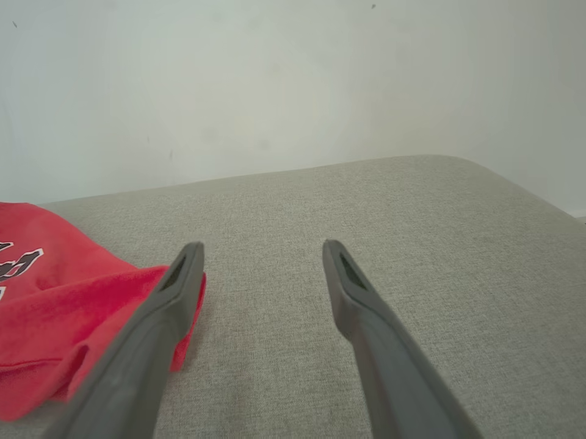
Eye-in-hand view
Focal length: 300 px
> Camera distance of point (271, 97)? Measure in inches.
21.1 in.
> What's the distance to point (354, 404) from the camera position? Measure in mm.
152 mm.
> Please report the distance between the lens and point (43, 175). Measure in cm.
54.5 cm.
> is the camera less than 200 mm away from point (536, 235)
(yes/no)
No.
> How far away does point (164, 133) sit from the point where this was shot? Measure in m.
0.540 m.
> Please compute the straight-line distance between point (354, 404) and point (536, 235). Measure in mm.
230 mm.
